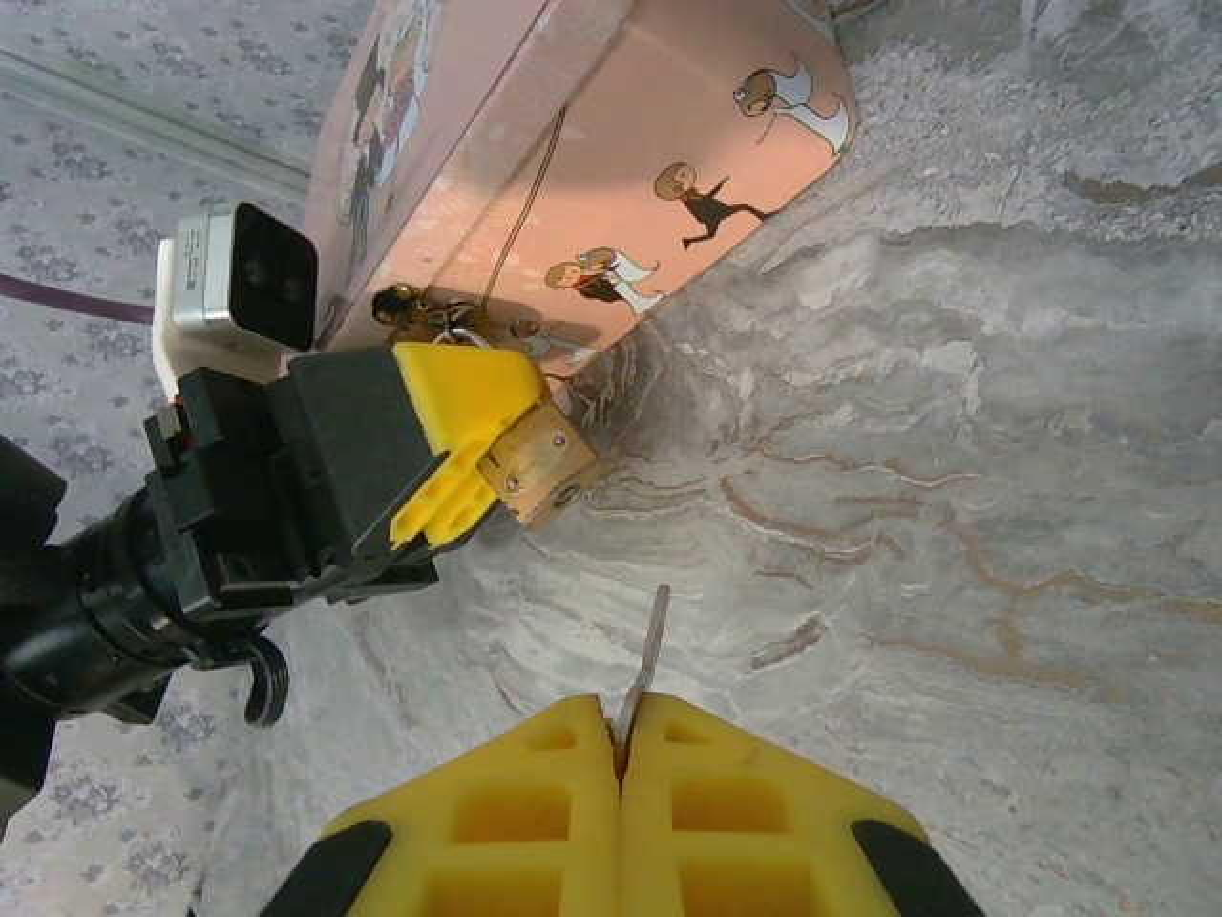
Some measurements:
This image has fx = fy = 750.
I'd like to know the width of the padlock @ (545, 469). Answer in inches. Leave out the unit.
1.1
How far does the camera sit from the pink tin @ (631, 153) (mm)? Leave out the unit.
186
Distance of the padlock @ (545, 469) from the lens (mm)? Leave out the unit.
216
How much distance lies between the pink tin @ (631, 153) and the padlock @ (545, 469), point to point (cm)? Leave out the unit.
8.8
